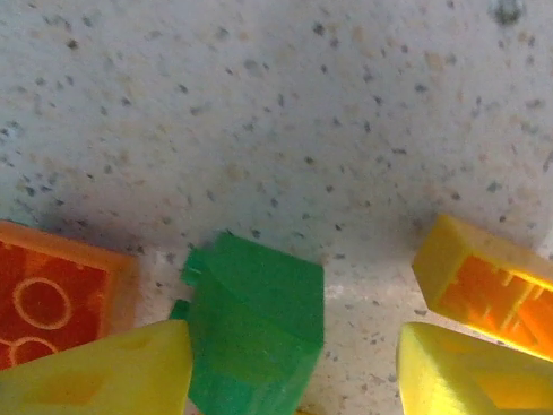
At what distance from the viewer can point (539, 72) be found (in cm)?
9.3

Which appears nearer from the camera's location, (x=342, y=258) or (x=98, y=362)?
(x=98, y=362)

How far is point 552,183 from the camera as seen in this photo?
0.101 m

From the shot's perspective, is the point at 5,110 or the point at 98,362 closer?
the point at 98,362

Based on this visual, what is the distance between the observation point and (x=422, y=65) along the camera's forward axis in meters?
0.095

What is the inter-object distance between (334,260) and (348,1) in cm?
6.2

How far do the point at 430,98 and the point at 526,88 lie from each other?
21 millimetres

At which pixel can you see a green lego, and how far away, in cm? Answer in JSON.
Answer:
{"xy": [255, 346], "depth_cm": 8.9}

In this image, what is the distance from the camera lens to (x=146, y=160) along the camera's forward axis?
10.9cm

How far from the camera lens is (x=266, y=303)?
0.092 m

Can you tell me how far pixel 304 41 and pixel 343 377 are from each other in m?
0.090

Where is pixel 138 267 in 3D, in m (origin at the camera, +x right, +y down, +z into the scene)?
(-0.036, 0.015, 0.116)

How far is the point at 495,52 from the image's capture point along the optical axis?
93 mm

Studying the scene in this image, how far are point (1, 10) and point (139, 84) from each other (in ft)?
0.117

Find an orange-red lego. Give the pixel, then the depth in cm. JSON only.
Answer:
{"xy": [33, 297], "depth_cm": 10.2}

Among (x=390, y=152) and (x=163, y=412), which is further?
(x=390, y=152)

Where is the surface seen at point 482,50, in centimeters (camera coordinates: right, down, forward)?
(4.5, -3.4, 9.3)

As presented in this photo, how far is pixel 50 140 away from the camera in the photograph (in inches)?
4.33

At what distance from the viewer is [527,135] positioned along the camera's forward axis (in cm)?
9.8
